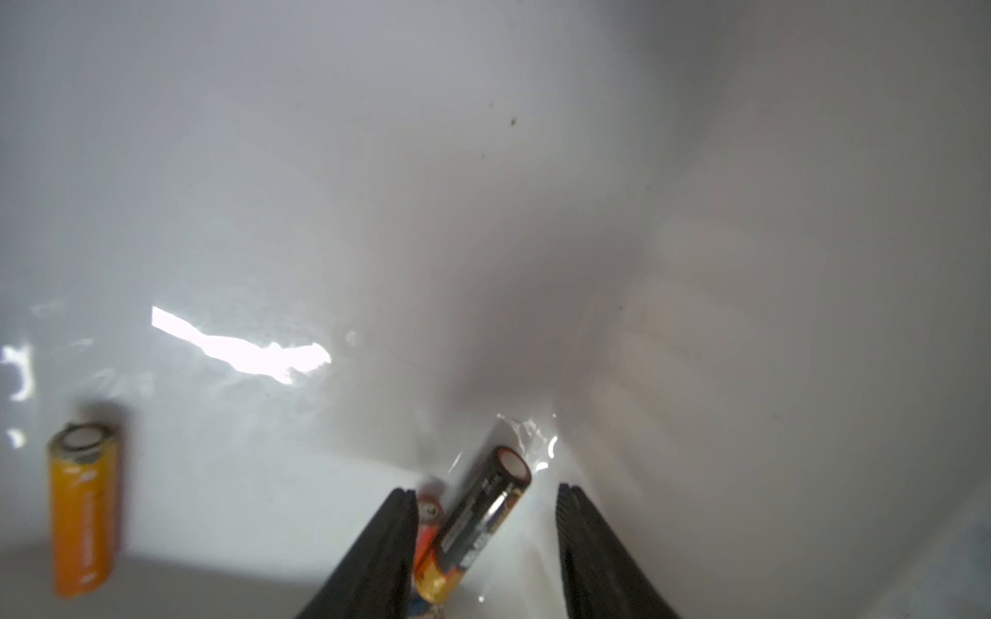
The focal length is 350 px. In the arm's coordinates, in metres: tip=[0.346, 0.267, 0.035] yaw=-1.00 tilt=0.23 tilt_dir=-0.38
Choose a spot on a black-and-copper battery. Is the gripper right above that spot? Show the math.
Black-and-copper battery: pixel (493, 491)
Spot straight below the gripper: (484, 476)
Offset right in the image ≈ 0.003 m
Offset up in the image ≈ -0.004 m
Image right, in the arm's axes = (cos(yaw), sin(yaw)) = (cos(-1.00), sin(-1.00)) = (0.540, -0.841)
Image up, in the arm's axes = (-sin(yaw), cos(yaw)) = (0.841, 0.540)
Move = offset right · image right + offset up · image up = 0.003 · (0.540, -0.841) + (-0.004) · (0.841, 0.540) = (-0.002, -0.005) m
Goal = tip + move = (0.346, 0.267) + (-0.002, -0.005) = (0.344, 0.262) m
Distance to move = √((-0.002)² + (-0.005)²) = 0.005 m
Lined up (within 0.02 m)? 0.005 < 0.02, so yes
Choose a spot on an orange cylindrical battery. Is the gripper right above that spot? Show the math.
Orange cylindrical battery: pixel (84, 445)
Spot straight below the gripper: (484, 476)
Offset right in the image ≈ -0.094 m
Offset up in the image ≈ 0.024 m
Image right, in the arm's axes = (cos(yaw), sin(yaw)) = (cos(-1.00), sin(-1.00)) = (0.540, -0.841)
Image up, in the arm's axes = (-sin(yaw), cos(yaw)) = (0.841, 0.540)
Move = offset right · image right + offset up · image up = -0.094 · (0.540, -0.841) + 0.024 · (0.841, 0.540) = (-0.031, 0.092) m
Goal = tip + move = (0.346, 0.267) + (-0.031, 0.092) = (0.315, 0.359) m
Distance to move = √((-0.031)² + 0.092²) = 0.097 m
Lined up (within 0.02 m)? 0.097 ≥ 0.02, so no
